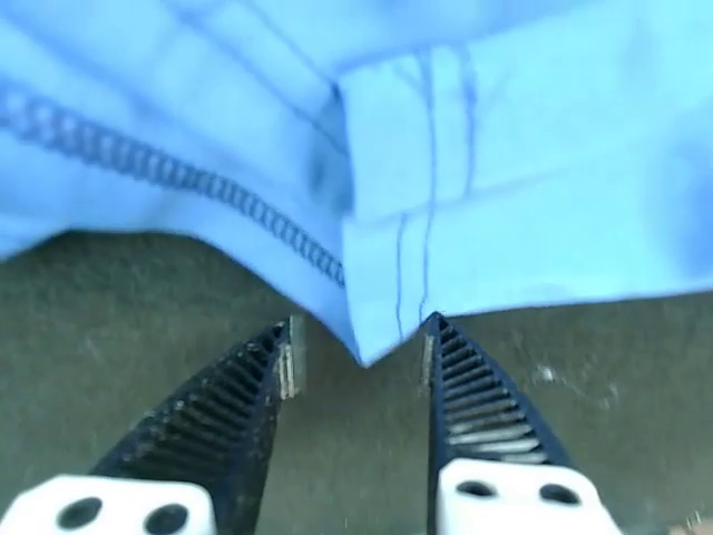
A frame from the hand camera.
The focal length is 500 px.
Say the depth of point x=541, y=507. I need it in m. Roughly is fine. Somewhere near 0.07 m.
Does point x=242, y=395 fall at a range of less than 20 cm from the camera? Yes.
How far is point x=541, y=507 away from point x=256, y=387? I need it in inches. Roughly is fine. About 2 in apart.
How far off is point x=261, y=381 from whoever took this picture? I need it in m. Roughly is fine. Around 0.11 m.
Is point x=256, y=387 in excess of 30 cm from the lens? No.
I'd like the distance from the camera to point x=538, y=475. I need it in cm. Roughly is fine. Roughly 8 cm from the viewpoint.
